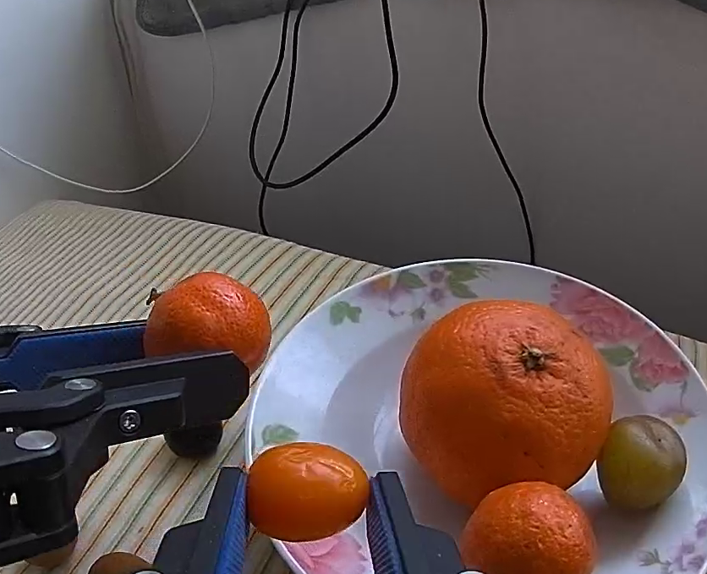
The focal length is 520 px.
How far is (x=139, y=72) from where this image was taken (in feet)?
1.563

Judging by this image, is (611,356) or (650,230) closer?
(611,356)

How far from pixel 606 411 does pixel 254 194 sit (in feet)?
1.337

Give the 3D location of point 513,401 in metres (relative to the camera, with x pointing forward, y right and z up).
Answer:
(0.142, 0.046, -0.031)

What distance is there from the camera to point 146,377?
0.110m

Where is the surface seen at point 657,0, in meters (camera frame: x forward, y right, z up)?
(0.262, 0.202, 0.194)

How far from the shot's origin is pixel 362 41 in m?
0.364

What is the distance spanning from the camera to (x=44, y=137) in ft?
1.366

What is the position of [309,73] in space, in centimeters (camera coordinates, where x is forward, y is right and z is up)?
(39.6, -3.2, 17.4)

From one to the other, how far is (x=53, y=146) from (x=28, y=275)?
17.9 centimetres

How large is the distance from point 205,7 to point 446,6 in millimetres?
212

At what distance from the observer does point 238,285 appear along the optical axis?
145 mm

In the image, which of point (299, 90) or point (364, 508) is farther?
point (299, 90)

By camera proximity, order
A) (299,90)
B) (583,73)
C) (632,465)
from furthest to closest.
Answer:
(299,90) → (583,73) → (632,465)

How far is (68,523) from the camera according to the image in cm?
6.7

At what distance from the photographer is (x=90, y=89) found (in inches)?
17.83

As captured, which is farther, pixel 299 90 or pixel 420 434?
pixel 299 90

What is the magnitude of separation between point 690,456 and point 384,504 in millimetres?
131

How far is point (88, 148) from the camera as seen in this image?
1.536 feet

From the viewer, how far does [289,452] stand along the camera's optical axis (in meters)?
0.114

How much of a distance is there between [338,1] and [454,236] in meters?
0.214

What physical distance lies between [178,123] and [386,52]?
236mm

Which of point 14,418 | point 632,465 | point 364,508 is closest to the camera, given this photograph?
point 14,418
